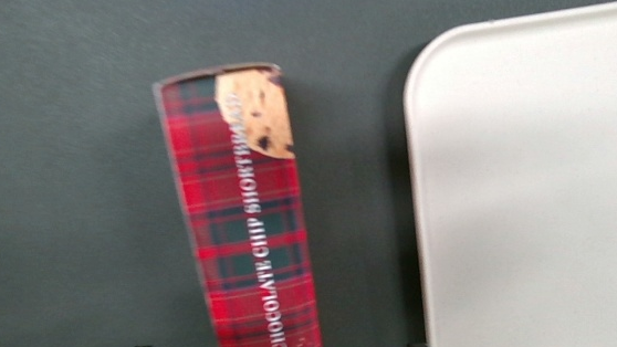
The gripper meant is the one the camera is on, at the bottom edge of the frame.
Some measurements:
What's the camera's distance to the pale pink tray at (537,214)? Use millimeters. About 252 mm
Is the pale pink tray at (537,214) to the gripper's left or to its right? Right
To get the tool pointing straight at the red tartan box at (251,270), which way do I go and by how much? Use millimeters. 8 mm left, 33 mm up
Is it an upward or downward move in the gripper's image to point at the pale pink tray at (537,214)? Up
